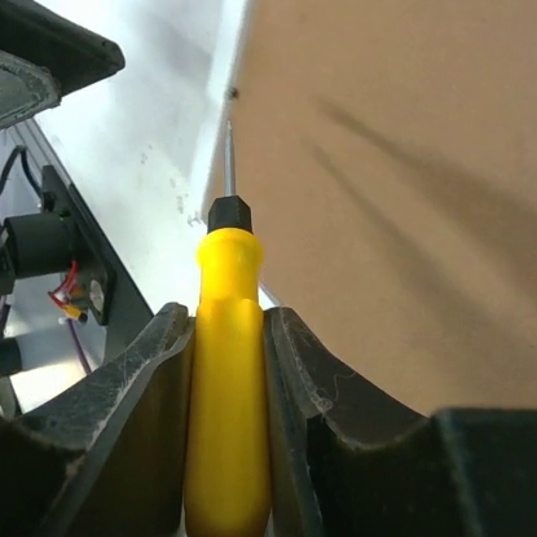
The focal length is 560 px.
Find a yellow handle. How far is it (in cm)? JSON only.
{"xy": [228, 365], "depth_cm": 11.9}
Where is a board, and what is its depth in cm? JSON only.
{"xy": [536, 171], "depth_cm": 15.4}
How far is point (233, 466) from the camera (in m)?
0.104
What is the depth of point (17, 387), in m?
1.059
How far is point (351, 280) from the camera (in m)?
0.223
